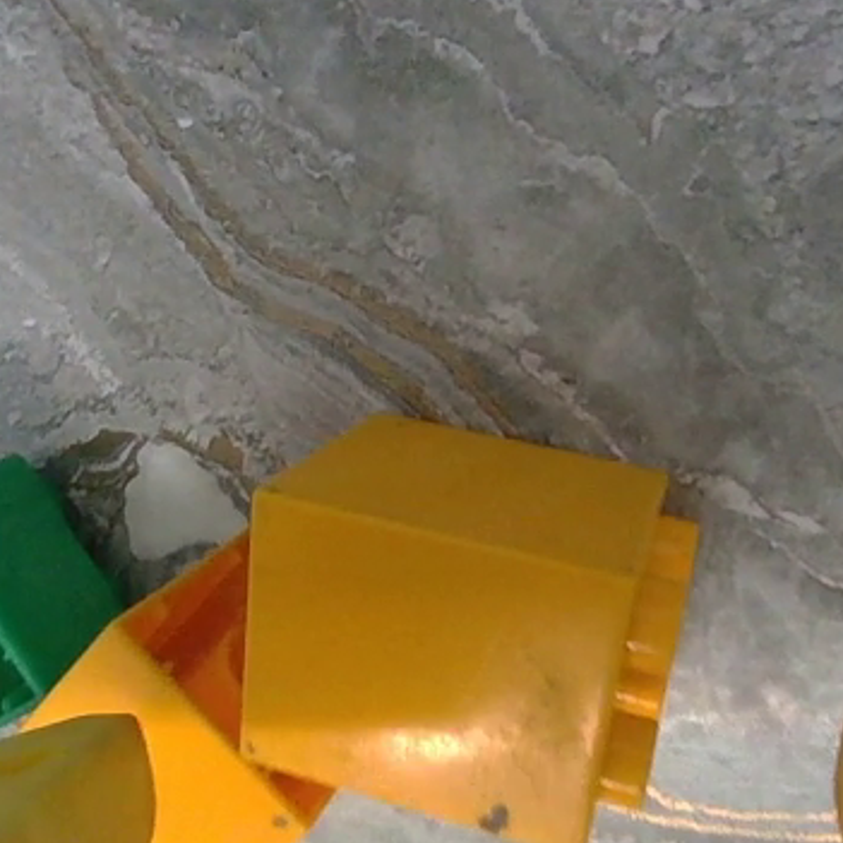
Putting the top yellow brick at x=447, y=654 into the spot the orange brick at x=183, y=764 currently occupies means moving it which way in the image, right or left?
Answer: left
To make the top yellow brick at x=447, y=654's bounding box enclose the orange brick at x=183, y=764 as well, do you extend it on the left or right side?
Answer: left
